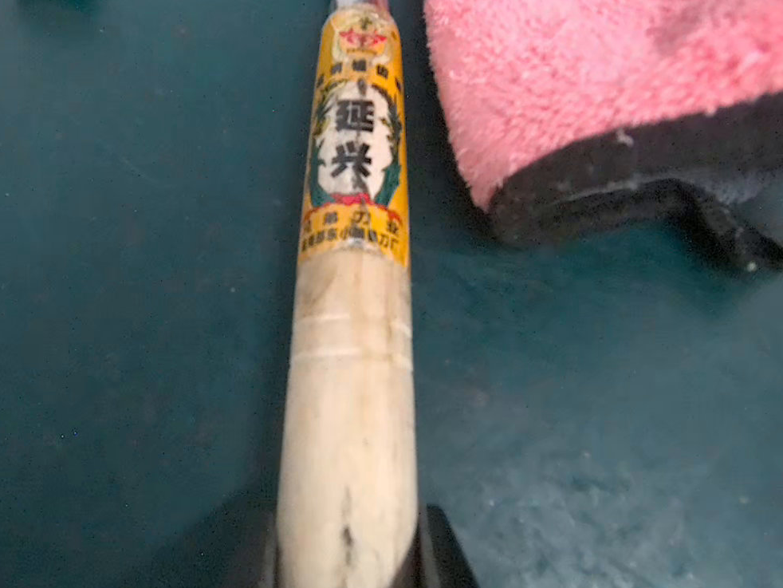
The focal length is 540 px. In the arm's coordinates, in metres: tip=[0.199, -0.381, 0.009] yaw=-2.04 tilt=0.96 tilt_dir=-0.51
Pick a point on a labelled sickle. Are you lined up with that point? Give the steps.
Labelled sickle: at (350, 413)
Going straight down, the gripper lands at: (344, 552)
Offset right in the image ≈ -0.001 m
Offset up in the image ≈ 0.017 m
Image right, in the arm's axes = (cos(yaw), sin(yaw)) = (cos(-2.04), sin(-2.04)) = (-0.452, -0.892)
Image up, in the arm's axes = (-sin(yaw), cos(yaw)) = (0.892, -0.452)
Move = offset right × image right + offset up × image up = -0.001 × (-0.452, -0.892) + 0.017 × (0.892, -0.452) = (0.016, -0.007) m
New position = tip + move = (0.199, -0.381) + (0.016, -0.007) = (0.215, -0.388) m
Distance to move = √(0.016² + (-0.007)²) = 0.017 m
Lined up (within 0.02 m)? 0.017 < 0.02, so yes
